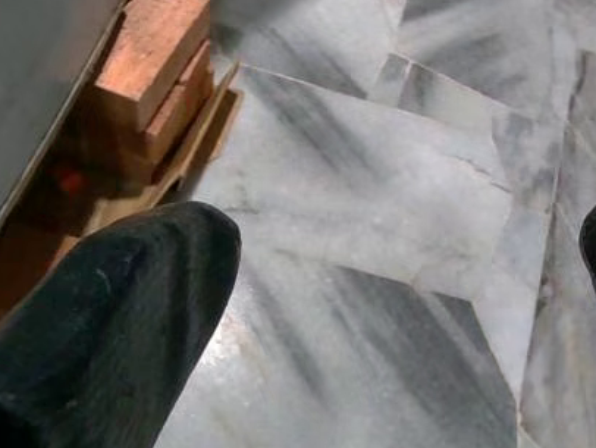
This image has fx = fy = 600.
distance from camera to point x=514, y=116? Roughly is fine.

In this image, the depth of point x=514, y=116 is roughly 102 centimeters.

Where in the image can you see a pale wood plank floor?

I'd need a view that shows the pale wood plank floor, and this one doesn't.

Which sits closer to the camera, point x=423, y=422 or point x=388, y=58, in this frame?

Out of point x=423, y=422 and point x=388, y=58, closest to the camera is point x=423, y=422.

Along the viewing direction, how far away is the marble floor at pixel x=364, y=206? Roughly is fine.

From the viewpoint of this photo, the marble floor at pixel x=364, y=206 is 90 centimeters away.

